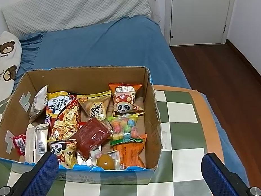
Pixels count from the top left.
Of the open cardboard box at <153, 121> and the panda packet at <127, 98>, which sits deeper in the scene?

panda packet

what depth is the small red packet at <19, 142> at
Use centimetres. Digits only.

35.3

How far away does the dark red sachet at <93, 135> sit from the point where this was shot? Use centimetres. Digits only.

37.1

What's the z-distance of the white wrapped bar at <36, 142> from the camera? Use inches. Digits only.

13.2

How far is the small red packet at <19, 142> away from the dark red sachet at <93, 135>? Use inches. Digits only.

7.4

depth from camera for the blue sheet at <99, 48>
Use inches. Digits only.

49.3

